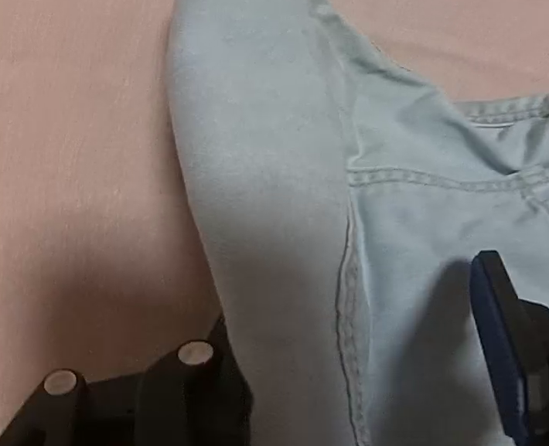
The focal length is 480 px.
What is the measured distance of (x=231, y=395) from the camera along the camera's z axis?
79mm

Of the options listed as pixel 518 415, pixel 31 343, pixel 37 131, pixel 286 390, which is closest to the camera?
pixel 518 415

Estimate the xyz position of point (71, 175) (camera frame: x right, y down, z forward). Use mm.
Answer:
(-73, -14, 158)

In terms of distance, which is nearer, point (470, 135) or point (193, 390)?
point (193, 390)

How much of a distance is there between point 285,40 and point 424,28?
0.14 meters

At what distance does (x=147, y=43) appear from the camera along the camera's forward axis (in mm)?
185

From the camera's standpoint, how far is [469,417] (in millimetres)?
119

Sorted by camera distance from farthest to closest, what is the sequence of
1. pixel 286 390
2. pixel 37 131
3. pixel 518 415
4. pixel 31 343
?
pixel 37 131, pixel 31 343, pixel 286 390, pixel 518 415

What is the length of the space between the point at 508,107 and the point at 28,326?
19.2 centimetres

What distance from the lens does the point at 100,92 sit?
6.77 inches

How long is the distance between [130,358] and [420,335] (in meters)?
0.09

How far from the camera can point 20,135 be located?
0.16m

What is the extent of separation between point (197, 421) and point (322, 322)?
0.04m

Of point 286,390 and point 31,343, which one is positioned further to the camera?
point 31,343

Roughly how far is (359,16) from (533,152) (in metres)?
0.12

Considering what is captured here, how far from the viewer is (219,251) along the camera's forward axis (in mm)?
100

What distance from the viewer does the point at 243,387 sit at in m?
0.08

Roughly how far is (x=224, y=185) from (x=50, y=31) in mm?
133

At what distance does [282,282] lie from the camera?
0.10 metres

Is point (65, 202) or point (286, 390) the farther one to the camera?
point (65, 202)

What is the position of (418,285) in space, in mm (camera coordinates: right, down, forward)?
(40, 18, 129)

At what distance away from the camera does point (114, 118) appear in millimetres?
169

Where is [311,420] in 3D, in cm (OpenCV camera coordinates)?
(0.5, 3.9, 8.8)
